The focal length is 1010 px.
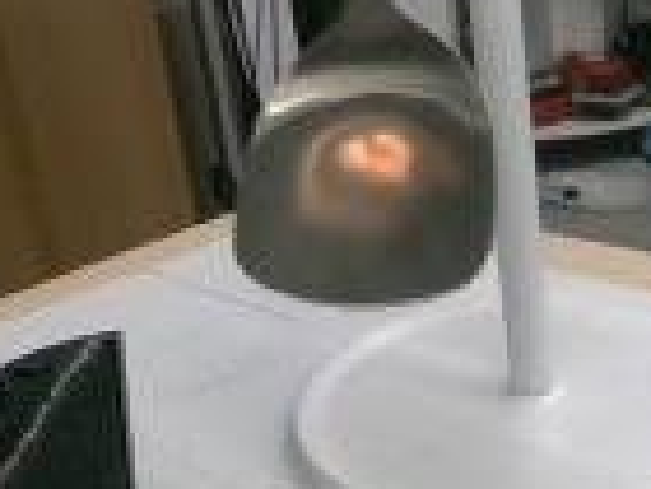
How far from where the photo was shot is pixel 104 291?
0.670m

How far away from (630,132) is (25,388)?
10.654 ft

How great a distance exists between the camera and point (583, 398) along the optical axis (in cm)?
41.6

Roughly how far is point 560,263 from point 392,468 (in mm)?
280

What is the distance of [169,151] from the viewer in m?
2.184

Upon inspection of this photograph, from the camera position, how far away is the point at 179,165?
86.93 inches

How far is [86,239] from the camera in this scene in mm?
2045

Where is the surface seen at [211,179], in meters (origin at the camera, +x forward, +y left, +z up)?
(2.453, 0.268, 0.150)

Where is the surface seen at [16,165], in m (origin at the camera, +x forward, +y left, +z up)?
(1.916, 0.569, 0.142)

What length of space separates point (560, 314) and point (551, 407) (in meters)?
0.092

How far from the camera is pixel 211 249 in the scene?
719 mm

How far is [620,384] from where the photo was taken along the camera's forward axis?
0.423 metres

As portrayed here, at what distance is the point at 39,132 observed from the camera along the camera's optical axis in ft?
6.397

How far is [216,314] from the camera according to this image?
0.599 m

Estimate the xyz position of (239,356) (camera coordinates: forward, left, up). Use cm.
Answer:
(54.1, 4.6, -6.0)
